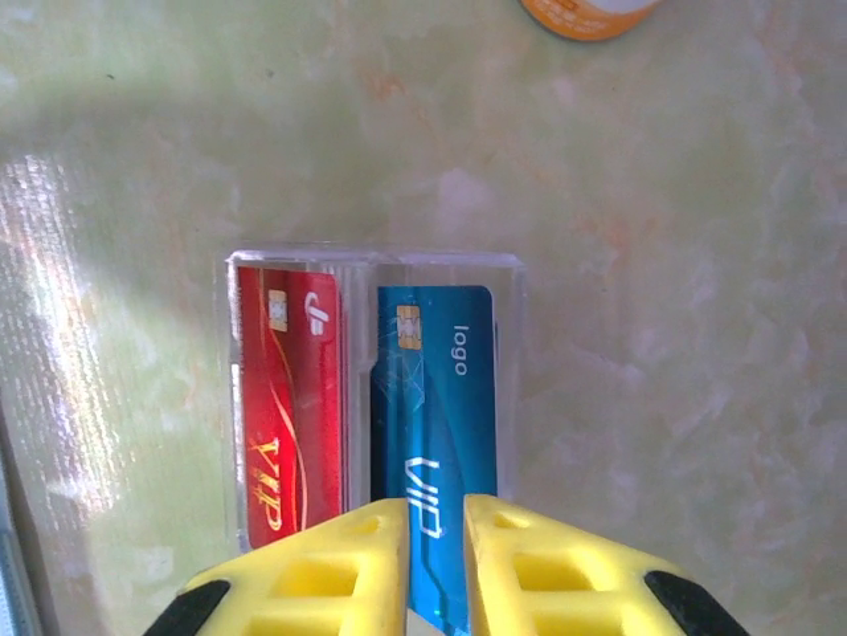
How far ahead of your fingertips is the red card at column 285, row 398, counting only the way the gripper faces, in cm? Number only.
4.9
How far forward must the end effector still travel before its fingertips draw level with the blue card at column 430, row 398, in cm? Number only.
3.4
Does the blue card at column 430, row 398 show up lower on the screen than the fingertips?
no
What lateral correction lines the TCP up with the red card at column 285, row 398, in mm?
left by 41
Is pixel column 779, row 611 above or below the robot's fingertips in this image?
below
